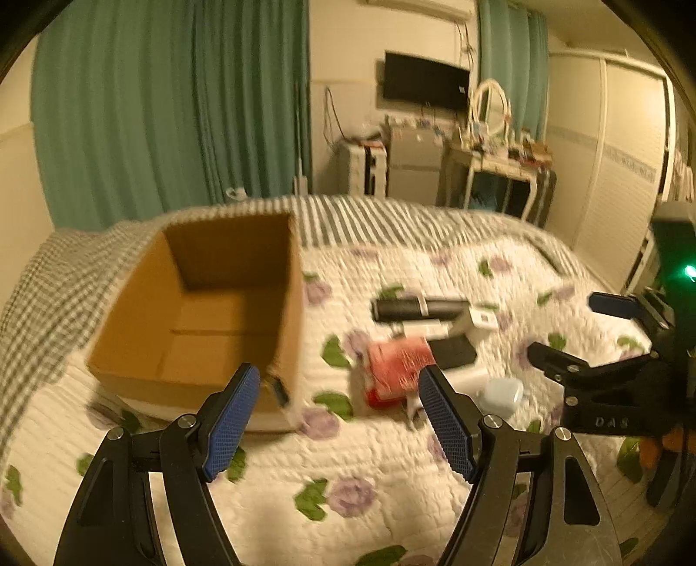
**Question:** Which one is more in the foreground, the cluttered vanity table at [496, 170] or the floral bed quilt at [348, 457]? Reply in plain English.
**Answer:** Between the cluttered vanity table at [496, 170] and the floral bed quilt at [348, 457], the one that comes first in depth is the floral bed quilt.

**Question:** How far from the camera would you say the wall TV at [424, 81] is? Reply in plain English.
**Answer:** The wall TV at [424, 81] has a depth from the camera of 1.483 m.

**Question:** please estimate depth for the red packet at [398, 368]
Reply in plain English.
**Answer:** The red packet at [398, 368] has a depth from the camera of 0.251 m.

**Question:** Can you measure point [142, 443] to point [279, 183]? Reply in plain English.
**Answer:** Straight-line distance, point [142, 443] to point [279, 183]: 2.334 m.

**Question:** Say the depth of the black cylinder at [418, 308]. Reply in plain English.
**Answer:** Looking through the camera, the black cylinder at [418, 308] is about 0.351 m away.

**Question:** How far back from the lens is point [128, 235]? Reply in plain English.
**Answer:** Measured from the camera, point [128, 235] is 0.476 m away.

**Question:** What margin of depth does point [390, 207] have over point [436, 457]? Reply in plain English.
**Answer:** The range offset of point [390, 207] beyond point [436, 457] is 0.323 m.

**Question:** What's the front-to-back distance from point [152, 294] to the small fridge at [411, 166], relative to the camera? Reply in plain English.
**Answer:** From the camera, the small fridge at [411, 166] is more distant than point [152, 294] by 1.409 m.

